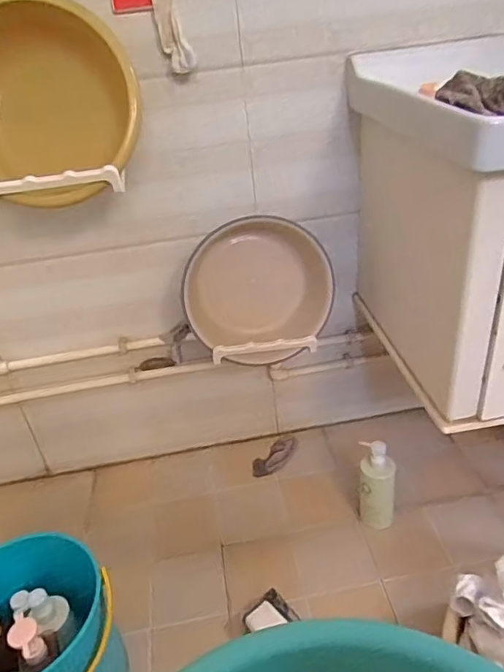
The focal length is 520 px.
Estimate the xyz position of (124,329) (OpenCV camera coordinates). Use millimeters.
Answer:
(-287, -14, 1180)

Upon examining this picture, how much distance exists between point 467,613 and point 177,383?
2.550 feet

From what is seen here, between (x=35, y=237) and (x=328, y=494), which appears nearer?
(x=35, y=237)

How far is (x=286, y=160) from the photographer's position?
1.022 m

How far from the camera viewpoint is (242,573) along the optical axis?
107.4 centimetres

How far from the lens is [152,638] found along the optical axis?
97.2 cm

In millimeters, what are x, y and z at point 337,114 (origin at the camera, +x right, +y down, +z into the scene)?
(162, -417, 985)

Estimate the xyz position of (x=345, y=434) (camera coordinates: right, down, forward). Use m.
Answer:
(0.239, 0.254, 1.343)

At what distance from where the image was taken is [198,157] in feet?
3.281

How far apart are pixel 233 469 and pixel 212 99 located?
2.752 feet

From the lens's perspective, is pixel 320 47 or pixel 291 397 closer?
pixel 320 47

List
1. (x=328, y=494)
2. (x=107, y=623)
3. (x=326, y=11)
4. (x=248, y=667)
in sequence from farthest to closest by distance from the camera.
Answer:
(x=328, y=494) → (x=326, y=11) → (x=107, y=623) → (x=248, y=667)

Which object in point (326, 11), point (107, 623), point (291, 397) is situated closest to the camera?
point (107, 623)

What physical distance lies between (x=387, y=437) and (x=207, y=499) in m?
0.471

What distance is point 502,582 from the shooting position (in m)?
0.775

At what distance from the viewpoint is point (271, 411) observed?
1.353 metres

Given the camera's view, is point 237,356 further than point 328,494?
No

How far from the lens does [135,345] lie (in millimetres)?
1150

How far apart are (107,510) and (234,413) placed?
1.248 ft

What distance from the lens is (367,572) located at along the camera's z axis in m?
1.042

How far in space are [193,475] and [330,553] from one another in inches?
15.17

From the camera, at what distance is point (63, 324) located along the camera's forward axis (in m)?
1.151

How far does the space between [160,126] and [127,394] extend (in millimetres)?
633
